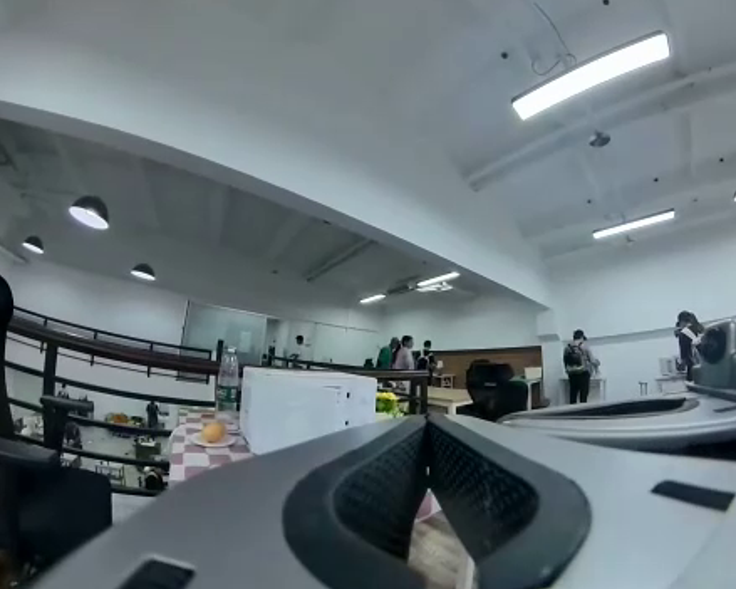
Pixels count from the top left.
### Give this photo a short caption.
Gripper's view of a busy indoor workspace

### How far off is the bottle at (230, 381) from whoever took this picture? Roughly is fine. Spell it out.
One hundred five centimetres

### Let me know whether the surface at (557, 271) is farther from the camera than 200 centimetres.
Yep

### In this picture, how far from the camera is the surface at (554, 317)? Roughly is fine. Spell it out.
Four hundred seven centimetres

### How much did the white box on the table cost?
I can't tell its price from the photo.

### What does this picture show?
It shows a large white indoor space with ceiling lights, dark railings and several people in the background, seen past grey and black gripper parts, with a checkered tablecloth, a white box and a clear bottle nearby.

